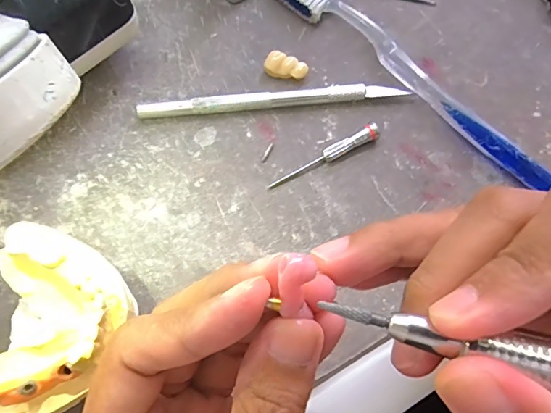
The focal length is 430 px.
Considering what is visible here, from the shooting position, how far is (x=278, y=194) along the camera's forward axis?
20.5 centimetres

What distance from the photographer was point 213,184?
0.206 metres

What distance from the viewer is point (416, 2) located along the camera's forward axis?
9.65 inches

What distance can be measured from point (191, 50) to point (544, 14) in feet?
0.658

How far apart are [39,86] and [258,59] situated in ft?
0.482

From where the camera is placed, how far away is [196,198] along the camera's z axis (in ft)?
0.667

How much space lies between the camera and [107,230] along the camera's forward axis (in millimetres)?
197

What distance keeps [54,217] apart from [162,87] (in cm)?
8.5

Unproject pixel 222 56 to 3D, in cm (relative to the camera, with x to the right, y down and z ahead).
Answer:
(-2.9, -8.2, 23.2)

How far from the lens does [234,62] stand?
231 mm

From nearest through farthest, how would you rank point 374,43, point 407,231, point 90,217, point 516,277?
point 516,277
point 407,231
point 90,217
point 374,43

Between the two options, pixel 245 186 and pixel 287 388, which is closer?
pixel 287 388

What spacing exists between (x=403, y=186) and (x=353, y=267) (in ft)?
0.327

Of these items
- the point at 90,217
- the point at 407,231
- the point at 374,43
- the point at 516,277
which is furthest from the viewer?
the point at 374,43

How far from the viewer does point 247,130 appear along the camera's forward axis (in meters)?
0.217

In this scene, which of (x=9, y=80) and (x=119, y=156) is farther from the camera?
(x=119, y=156)

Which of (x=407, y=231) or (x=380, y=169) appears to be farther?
(x=380, y=169)

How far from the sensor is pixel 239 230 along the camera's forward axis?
198 mm

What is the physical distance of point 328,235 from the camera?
0.651 ft

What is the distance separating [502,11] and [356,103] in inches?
4.26

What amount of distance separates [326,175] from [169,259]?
8.5 cm

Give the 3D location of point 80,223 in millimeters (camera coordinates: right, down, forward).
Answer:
(-91, 8, 198)

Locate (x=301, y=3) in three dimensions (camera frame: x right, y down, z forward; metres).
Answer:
(0.014, -0.111, 0.233)
